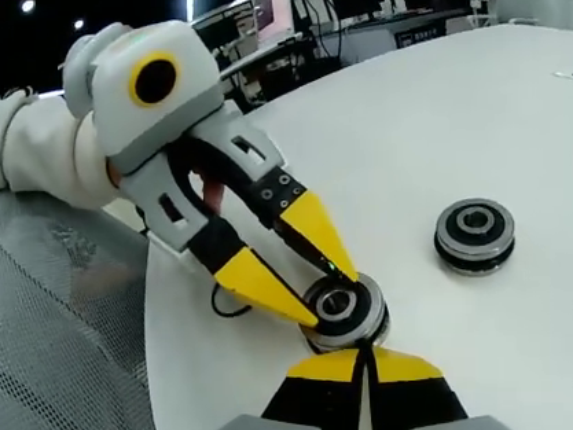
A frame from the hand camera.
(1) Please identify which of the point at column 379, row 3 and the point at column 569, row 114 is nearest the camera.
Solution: Checking the point at column 379, row 3 against the point at column 569, row 114, the one with less depth is the point at column 569, row 114.
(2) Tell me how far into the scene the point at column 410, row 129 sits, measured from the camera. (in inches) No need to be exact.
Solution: Looking through the camera, the point at column 410, row 129 is about 10 inches away.
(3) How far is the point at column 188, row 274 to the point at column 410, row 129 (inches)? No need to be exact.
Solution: The distance separating the point at column 188, row 274 and the point at column 410, row 129 is roughly 10 inches.
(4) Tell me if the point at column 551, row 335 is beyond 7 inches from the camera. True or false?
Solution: False.
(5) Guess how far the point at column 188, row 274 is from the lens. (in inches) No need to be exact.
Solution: In camera coordinates, the point at column 188, row 274 has a depth of 9 inches.
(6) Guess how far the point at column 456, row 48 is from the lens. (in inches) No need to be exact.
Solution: The point at column 456, row 48 is at a depth of 19 inches.
